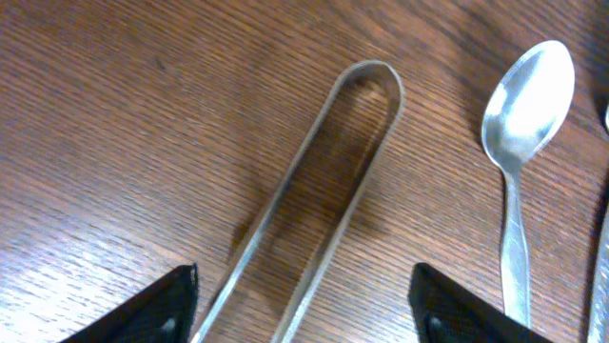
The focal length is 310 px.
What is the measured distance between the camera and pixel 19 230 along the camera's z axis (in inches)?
4.33

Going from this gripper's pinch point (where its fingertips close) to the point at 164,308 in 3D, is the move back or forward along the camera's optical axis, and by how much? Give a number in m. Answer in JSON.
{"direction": "back", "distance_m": 0.019}

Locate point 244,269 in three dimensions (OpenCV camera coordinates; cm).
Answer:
(-2.3, 3.5, 11.3)

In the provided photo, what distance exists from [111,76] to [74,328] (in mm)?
93

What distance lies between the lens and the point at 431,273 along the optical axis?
8.4 centimetres

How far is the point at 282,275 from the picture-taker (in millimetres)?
114

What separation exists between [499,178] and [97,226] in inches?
5.84

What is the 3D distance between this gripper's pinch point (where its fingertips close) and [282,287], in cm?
2.2

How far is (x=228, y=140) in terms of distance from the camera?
0.363ft

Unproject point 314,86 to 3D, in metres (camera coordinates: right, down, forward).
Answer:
(0.003, -0.031, 0.110)

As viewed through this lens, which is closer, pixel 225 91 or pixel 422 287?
pixel 422 287

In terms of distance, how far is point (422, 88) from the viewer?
0.111 m

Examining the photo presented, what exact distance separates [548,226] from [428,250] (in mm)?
47

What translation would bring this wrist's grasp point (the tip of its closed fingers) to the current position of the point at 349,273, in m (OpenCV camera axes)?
(0.017, 0.004, 0.019)

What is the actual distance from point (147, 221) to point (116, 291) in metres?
0.028

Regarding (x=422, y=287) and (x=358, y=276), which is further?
(x=358, y=276)

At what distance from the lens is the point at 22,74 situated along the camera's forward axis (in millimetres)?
107

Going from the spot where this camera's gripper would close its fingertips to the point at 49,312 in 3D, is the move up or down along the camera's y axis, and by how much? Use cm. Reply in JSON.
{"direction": "down", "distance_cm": 1.8}

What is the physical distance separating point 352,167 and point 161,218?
0.235 ft

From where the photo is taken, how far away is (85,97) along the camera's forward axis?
10.8 cm

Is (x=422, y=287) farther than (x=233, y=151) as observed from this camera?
No

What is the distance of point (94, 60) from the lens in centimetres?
10.8

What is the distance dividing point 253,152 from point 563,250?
0.122m

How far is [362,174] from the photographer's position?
0.369 feet

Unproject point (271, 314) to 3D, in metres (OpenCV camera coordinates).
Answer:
(-0.013, 0.053, 0.114)
